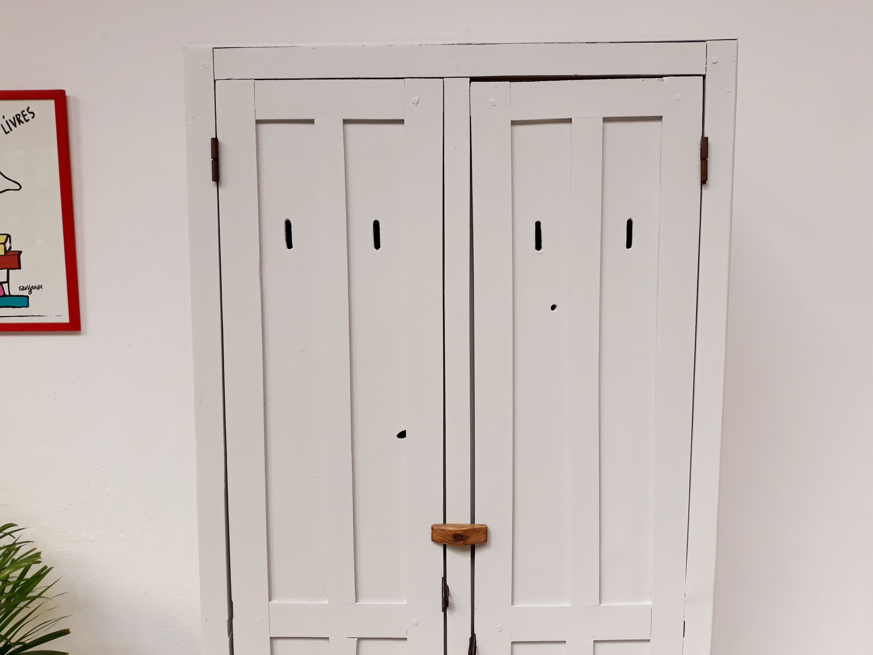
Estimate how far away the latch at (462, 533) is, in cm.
131.2
